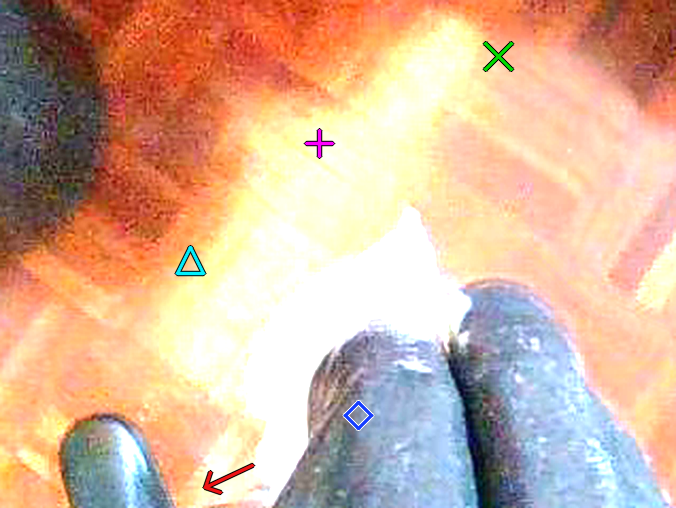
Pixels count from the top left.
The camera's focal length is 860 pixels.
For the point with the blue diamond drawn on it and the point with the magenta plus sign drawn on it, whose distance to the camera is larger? the point with the magenta plus sign drawn on it
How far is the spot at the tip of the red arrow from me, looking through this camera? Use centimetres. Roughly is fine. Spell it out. sixty-eight centimetres
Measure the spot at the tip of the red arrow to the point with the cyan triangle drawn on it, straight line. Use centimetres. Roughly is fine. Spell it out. eighteen centimetres
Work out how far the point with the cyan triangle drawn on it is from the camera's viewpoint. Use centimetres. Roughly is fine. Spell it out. sixty-nine centimetres
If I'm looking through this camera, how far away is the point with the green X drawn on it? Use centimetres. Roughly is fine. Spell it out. sixty-seven centimetres
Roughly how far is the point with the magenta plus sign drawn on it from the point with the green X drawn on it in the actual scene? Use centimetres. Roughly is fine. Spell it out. sixteen centimetres
